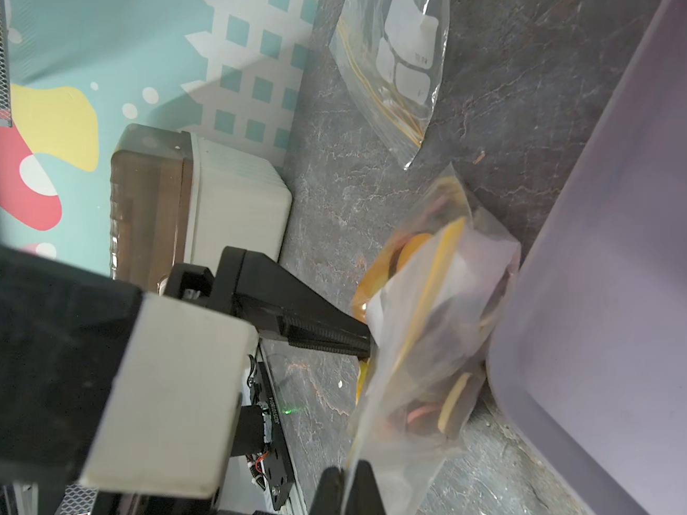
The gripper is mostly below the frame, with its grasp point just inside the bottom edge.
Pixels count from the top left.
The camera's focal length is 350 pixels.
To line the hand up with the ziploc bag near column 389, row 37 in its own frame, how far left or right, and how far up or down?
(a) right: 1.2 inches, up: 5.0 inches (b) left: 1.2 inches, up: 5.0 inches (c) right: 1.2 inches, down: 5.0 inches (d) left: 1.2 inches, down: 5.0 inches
a
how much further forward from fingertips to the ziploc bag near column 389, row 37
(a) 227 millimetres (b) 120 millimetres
a
